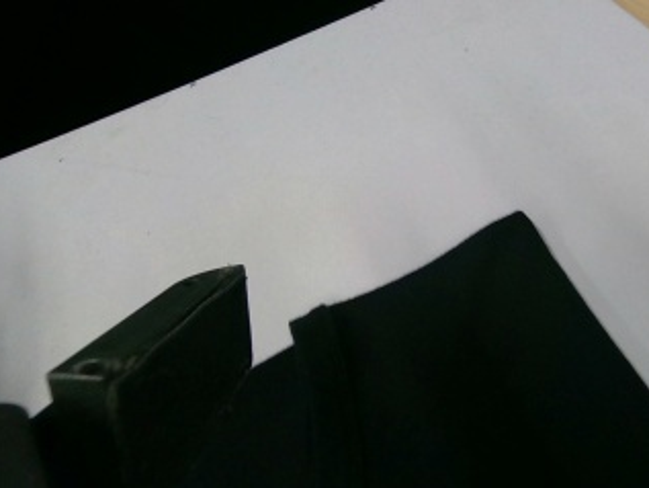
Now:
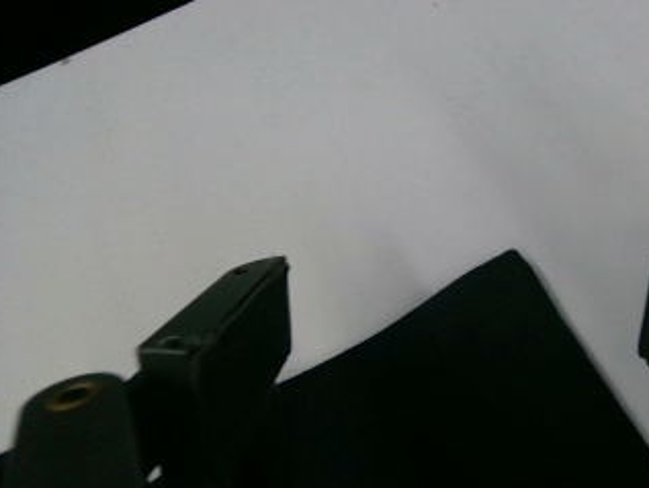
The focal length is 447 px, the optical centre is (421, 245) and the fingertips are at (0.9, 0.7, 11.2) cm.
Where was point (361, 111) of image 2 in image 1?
[411, 122]
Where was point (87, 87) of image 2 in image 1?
[209, 102]
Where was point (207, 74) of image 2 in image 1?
[299, 94]
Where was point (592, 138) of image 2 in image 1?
[577, 144]
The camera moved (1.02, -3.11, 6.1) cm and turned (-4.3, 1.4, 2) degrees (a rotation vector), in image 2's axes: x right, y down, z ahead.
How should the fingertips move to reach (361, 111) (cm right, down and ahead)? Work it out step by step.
Match in image 1: (411, 122)
Lens distortion: small
Corrected for the turn = (411, 122) rotated by (4.3, -1.4, -2) degrees = (395, 86)
Parallax in x = 395 - 361 = 34 px
Pixels from centre = 395 - 421 = -26 px
Depth = (focal length * move right - pixels from centre * move ahead) / parallax = (447 * 1.02 - (-26) * 6.1) / 34 = (455.94 - (-158.6)) / 34 = 614.54 / 34 = 18.1 cm
Right of the camera = (x - centre x) * depth / focal length = (361 - 421) * 18.1 / 447 = -2.4 cm
Down from the camera = (y - centre y) * depth / focal length = (111 - 245) * 18.1 / 447 = -5.4 cm
Offset = (right, down, depth) - fingertips = (-2.4, -5.4, 18.1) - (0.9, 0.7, 11.2) = (-3.3, -6.1, 6.9) cm
Between the fingers? no
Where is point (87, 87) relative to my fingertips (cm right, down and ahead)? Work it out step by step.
Match in image 1: (209, 102)
Lens distortion: small
Corrected for the turn = (209, 102) rotated by (4.3, -1.4, -2) degrees = (184, 70)
Parallax in x = 184 - 87 = 97 px
Pixels from centre = 184 - 421 = -237 px
Depth = (focal length * move right - pixels from centre * move ahead) / parallax = (447 * 1.02 - (-237) * 6.1) / 97 = (455.94 - (-1445.7)) / 97 = 1901.64 / 97 = 19.6 cm
Right of the camera ≈ -14.8 cm
Down from the camera ≈ -7.1 cm
Offset = (right, down, depth) - fingertips = (-14.8, -7.1, 19.6) - (0.9, 0.7, 11.2) = (-15.7, -7.8, 8.4) cm
Between the fingers? no
